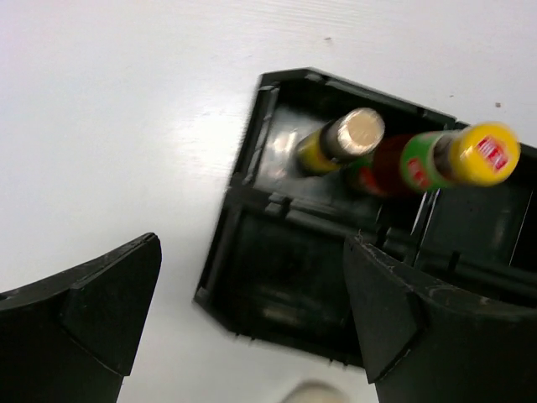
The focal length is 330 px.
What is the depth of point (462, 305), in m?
0.070
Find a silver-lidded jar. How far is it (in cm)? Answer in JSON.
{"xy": [344, 140], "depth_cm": 20.8}
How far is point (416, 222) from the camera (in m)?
0.290
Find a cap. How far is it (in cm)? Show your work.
Location: (485, 151)
Edges: (475, 125), (494, 184)
Size in pixels = √((494 − 475)² + (184 − 125)²) = 62 px
Actual size ≈ 3.3 cm
Depth = focal length × actual size ÷ size in pixels = 330 × 3.3 ÷ 62 = 17.6 cm
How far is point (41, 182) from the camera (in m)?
0.348
